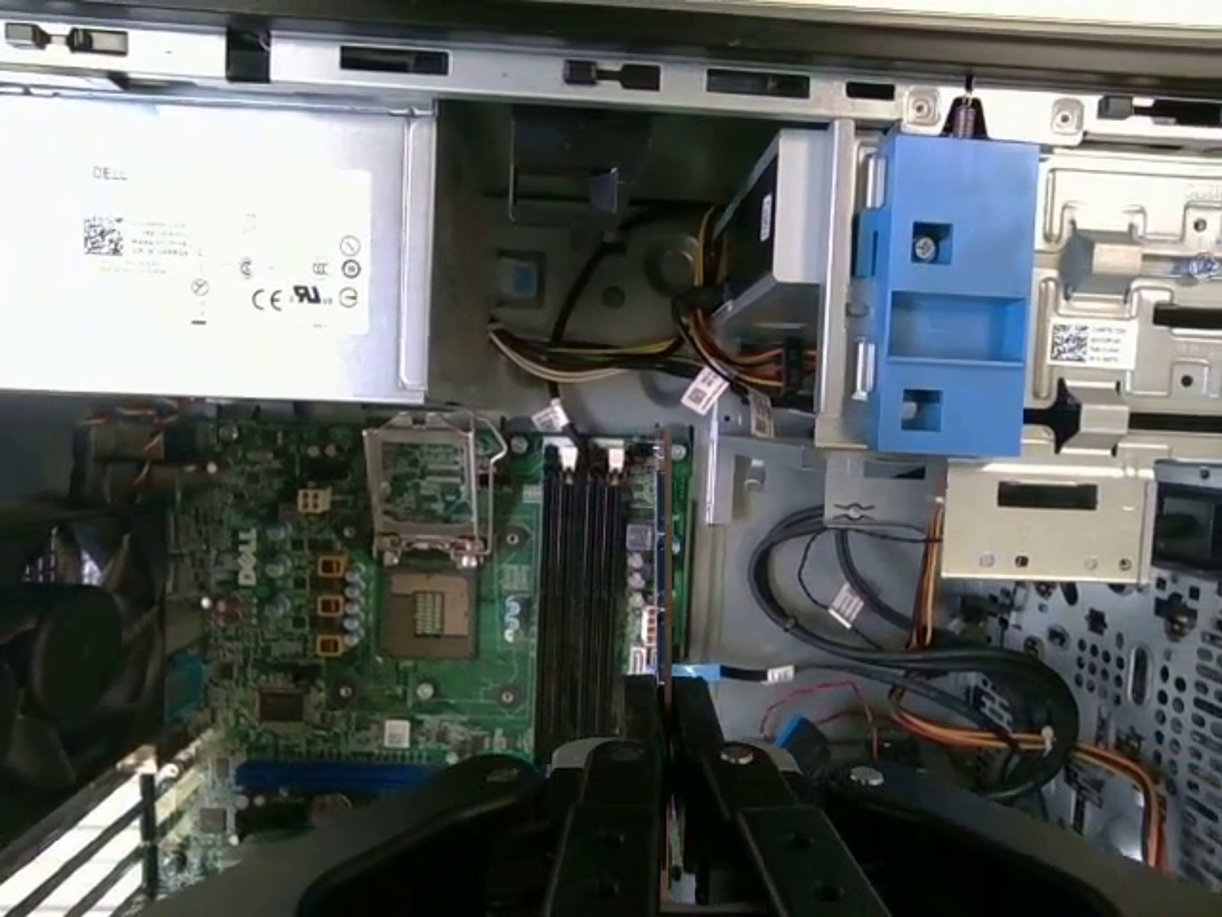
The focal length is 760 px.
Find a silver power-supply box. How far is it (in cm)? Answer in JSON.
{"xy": [193, 228], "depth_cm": 19.7}
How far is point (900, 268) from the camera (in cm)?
19.3
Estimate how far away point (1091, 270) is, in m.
0.199
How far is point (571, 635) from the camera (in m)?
0.348
